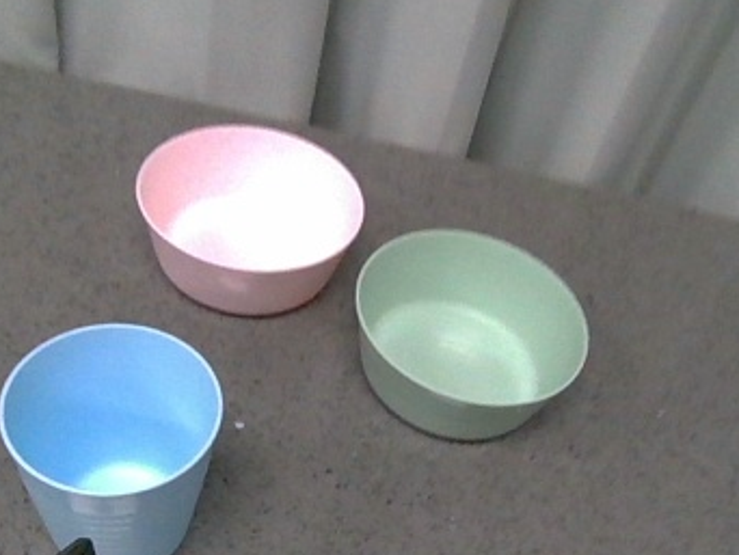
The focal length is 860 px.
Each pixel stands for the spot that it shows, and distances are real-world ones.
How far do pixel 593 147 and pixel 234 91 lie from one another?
252 mm

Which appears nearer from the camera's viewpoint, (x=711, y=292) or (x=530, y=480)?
(x=530, y=480)

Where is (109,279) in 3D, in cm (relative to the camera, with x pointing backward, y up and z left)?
(-46.0, -0.2, 13.9)

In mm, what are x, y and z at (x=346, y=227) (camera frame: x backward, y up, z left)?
(-472, 26, 12)

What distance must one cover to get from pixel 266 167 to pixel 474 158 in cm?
20.8

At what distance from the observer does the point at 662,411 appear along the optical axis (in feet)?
1.534

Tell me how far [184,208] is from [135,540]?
232 millimetres

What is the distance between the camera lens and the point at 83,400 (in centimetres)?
33.6

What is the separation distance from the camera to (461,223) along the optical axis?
55.8 cm

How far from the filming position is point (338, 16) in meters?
0.590

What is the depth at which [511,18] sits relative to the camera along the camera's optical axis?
0.589 metres

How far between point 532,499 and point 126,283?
0.239 m

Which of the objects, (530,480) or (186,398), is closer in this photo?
(186,398)

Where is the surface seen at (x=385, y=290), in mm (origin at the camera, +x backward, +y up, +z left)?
(-460, -8, -9)

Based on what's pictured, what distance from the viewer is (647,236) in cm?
59.0

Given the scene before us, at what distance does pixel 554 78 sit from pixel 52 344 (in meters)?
0.417

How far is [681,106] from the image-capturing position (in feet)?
2.084

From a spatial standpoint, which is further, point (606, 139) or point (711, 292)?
point (606, 139)

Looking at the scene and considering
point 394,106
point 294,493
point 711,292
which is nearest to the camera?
point 294,493

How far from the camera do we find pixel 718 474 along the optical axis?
0.442 m

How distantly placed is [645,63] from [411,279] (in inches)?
9.19

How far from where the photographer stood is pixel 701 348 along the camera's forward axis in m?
0.515

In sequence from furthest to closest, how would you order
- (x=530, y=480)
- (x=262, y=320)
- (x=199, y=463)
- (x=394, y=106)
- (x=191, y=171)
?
(x=394, y=106)
(x=191, y=171)
(x=262, y=320)
(x=530, y=480)
(x=199, y=463)
